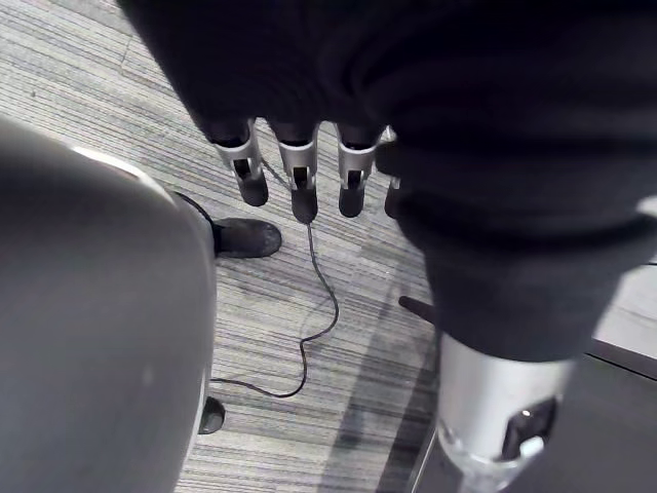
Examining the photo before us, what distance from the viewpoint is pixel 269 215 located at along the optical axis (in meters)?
0.553

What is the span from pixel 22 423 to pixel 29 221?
53 millimetres

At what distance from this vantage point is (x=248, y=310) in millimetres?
567

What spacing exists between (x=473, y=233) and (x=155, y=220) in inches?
5.74

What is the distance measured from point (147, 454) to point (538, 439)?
0.146 m

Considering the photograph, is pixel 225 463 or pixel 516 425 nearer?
pixel 516 425

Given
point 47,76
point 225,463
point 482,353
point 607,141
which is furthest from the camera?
point 225,463

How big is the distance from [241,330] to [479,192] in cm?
56.4

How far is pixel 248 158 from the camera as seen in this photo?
135 mm

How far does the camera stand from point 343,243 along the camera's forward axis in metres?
0.594

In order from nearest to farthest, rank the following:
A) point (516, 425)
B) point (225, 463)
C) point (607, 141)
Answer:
point (607, 141) < point (516, 425) < point (225, 463)

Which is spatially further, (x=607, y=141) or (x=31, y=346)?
(x=31, y=346)

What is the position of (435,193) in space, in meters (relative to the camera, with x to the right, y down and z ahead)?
(0.023, -0.015, 0.069)

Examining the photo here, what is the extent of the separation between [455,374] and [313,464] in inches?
27.06

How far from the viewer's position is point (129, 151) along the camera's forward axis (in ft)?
1.561

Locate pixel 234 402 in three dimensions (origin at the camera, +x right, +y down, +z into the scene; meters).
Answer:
(-0.189, 0.267, 0.581)

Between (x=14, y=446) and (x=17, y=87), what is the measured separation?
23.76 inches

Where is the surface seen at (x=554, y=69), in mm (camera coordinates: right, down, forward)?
(33, -28, 46)

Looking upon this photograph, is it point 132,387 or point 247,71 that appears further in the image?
point 132,387

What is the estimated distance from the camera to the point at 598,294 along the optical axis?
0.203 ft

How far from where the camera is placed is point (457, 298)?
0.075m

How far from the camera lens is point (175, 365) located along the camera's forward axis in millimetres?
140

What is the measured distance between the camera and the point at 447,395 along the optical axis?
98 millimetres
